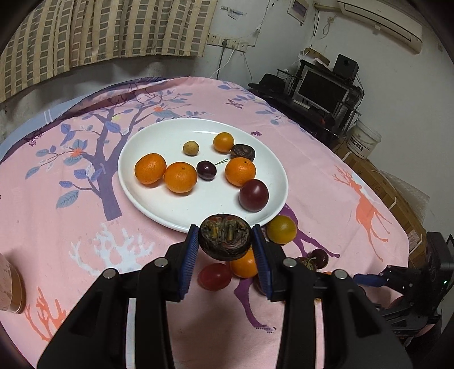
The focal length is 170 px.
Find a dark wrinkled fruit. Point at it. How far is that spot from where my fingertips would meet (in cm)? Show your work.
Where the fingertips would meet: at (224, 232), depth ≈ 13.1 cm
Dark wrinkled fruit: at (224, 240), depth ≈ 10.6 cm
Forward = object depth - fingertip depth = 10.6 - 13.1 = -2.5 cm
Right of the fingertips ≈ 0.0 cm
Down from the fingertips ≈ -0.1 cm
Total distance = √(forward² + right² + down²) = √((-2.5)² + 0.0² + (-0.1)²) = 2.5 cm
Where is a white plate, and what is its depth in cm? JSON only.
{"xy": [159, 195], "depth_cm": 21.6}
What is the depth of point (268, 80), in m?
1.097
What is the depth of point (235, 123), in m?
0.427
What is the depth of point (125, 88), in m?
0.379
